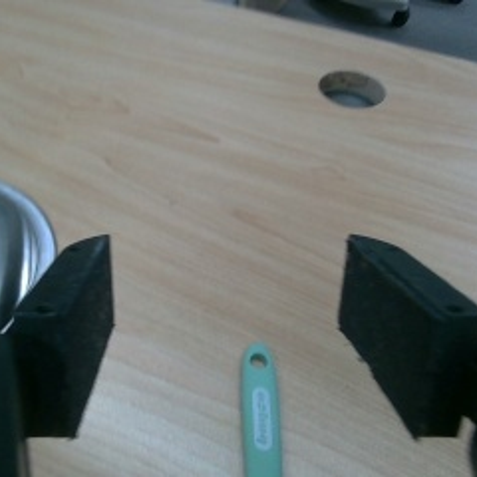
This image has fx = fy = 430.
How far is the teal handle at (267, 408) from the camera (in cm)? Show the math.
Physical size ~ 1.5 cm
Edge pixels: (244, 410), (280, 408)
Size in the image = sqrt((280 - 244)**2 + (410 - 408)**2) = 36 px
Depth = focal length * physical size / size in the image = 430 * 1.5 / 36 = 17.9 cm
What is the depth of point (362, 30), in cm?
161.2
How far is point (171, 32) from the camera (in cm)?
38.2
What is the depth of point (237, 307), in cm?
21.1
